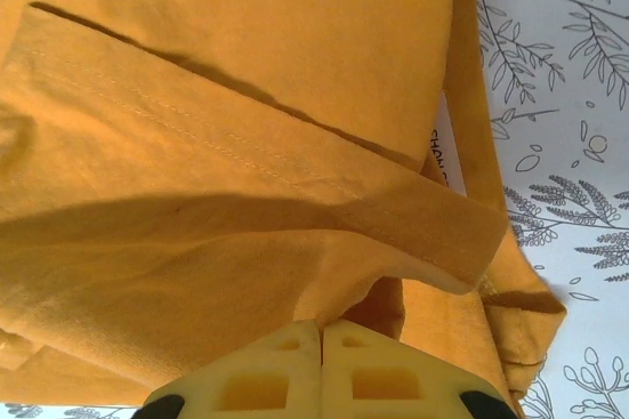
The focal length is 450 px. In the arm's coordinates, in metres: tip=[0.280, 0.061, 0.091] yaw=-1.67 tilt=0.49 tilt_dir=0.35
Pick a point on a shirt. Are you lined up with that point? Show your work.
Shirt: pixel (232, 127)
Spot straight below the gripper: (363, 267)
Error right in the image ≈ -0.046 m
Error up in the image ≈ 0.052 m
Image right, in the arm's axes = (cos(yaw), sin(yaw)) = (cos(-1.67), sin(-1.67)) = (-0.099, -0.995)
Image up, in the arm's axes = (-sin(yaw), cos(yaw)) = (0.995, -0.099)
Move = error right × image right + error up × image up = -0.046 × (-0.099, -0.995) + 0.052 × (0.995, -0.099) = (0.056, 0.041) m
Target = tip + move = (0.280, 0.061) + (0.056, 0.041) = (0.336, 0.102) m
Length of the move = √(0.056² + 0.041²) = 0.069 m
Lined up (within 0.02 m)? 0.069 ≥ 0.02, so no
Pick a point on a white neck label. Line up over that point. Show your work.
White neck label: pixel (445, 155)
Spot straight below the gripper: (363, 267)
Error right in the image ≈ 0.030 m
Error up in the image ≈ 0.040 m
Image right, in the arm's axes = (cos(yaw), sin(yaw)) = (cos(-1.67), sin(-1.67)) = (-0.099, -0.995)
Image up, in the arm's axes = (-sin(yaw), cos(yaw)) = (0.995, -0.099)
Move = error right × image right + error up × image up = 0.030 × (-0.099, -0.995) + 0.040 × (0.995, -0.099) = (0.037, -0.034) m
Target = tip + move = (0.280, 0.061) + (0.037, -0.034) = (0.317, 0.027) m
Length of the move = √(0.037² + (-0.034)²) = 0.050 m
Lined up to begin with (within 0.02 m)? 0.050 ≥ 0.02, so no
